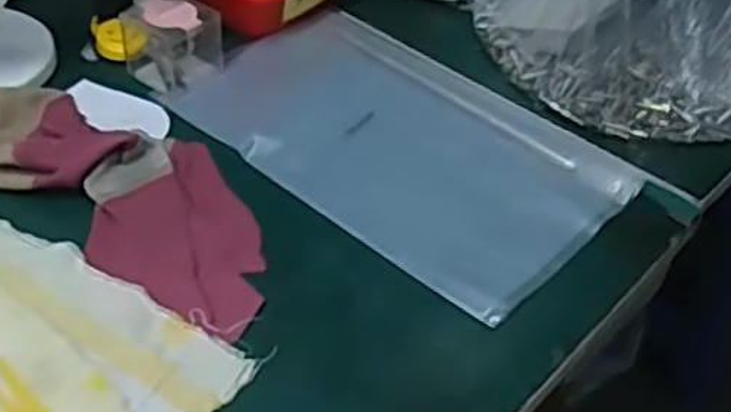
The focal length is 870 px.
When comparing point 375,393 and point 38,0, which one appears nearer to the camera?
point 375,393

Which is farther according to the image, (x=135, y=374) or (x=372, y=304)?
(x=372, y=304)

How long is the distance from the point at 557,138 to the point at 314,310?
0.844 ft

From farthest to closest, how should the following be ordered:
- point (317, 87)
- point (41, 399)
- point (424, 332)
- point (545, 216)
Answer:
point (317, 87) > point (545, 216) > point (424, 332) > point (41, 399)

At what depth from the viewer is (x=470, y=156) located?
654 mm

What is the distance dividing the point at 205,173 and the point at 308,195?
0.242 ft

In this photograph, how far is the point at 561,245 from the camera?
58.2cm

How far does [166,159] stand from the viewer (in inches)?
23.88

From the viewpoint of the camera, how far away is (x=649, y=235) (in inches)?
23.40

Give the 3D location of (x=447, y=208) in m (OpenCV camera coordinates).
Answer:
(0.058, 0.002, 0.610)

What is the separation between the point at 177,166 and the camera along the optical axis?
607 mm

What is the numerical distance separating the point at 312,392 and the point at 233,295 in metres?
0.082

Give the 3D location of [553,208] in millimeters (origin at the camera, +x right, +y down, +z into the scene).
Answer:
(133, 2, 612)

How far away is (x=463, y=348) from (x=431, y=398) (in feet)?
0.134

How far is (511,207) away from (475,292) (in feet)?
0.296

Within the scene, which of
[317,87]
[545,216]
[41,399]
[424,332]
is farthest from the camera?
[317,87]

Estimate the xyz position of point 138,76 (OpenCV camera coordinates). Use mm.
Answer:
(-182, -103, 699)

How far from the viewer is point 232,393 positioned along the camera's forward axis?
48.4 cm

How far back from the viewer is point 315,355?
1.674 ft

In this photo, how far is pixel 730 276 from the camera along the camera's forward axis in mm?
1262

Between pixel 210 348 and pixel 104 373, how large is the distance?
0.193 ft

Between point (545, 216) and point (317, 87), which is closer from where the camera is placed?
point (545, 216)

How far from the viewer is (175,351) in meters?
0.495
